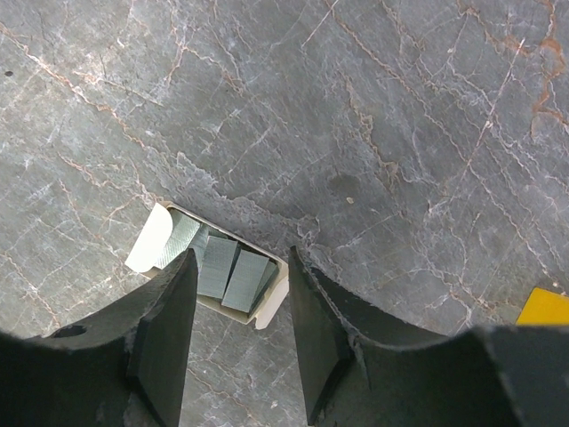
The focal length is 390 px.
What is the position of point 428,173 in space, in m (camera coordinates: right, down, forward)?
(0.064, -0.018, 0.178)

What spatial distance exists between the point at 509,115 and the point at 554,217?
0.055m

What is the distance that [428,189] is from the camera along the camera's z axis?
0.179 metres

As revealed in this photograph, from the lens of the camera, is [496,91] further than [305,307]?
Yes

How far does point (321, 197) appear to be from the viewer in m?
0.172

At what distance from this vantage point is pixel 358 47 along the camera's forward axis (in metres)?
0.160

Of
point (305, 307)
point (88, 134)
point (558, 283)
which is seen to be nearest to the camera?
point (305, 307)

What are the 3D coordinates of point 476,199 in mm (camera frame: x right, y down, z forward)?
(87, -6, 184)

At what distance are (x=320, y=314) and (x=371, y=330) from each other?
14mm

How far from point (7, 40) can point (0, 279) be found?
0.100 m

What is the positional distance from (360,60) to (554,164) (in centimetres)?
10.3

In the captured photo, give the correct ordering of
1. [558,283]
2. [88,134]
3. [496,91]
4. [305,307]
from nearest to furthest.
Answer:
[305,307] → [88,134] → [496,91] → [558,283]

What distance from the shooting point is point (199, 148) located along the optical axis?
159mm

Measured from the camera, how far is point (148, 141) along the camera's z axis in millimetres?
155

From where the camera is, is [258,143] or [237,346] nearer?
[258,143]

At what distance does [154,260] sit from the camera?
0.149 m

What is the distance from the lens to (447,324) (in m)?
0.197

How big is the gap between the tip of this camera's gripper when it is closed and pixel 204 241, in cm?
1.8

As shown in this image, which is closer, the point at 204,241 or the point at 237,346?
the point at 204,241

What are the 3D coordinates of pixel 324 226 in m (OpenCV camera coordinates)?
(0.017, 0.006, 0.175)

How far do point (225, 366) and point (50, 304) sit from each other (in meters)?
0.086

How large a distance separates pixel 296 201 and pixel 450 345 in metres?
0.134

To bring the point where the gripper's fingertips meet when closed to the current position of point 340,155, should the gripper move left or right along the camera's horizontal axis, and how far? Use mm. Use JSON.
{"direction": "right", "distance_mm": 41}

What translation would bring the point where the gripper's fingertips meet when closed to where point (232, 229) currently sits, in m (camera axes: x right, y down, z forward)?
(-0.007, -0.010, 0.020)

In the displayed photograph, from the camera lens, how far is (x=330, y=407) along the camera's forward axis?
0.243 ft

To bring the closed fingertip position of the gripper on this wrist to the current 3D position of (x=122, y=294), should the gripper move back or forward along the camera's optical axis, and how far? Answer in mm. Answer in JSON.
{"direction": "forward", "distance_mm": 19}

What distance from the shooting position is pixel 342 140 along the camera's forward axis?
0.168 meters
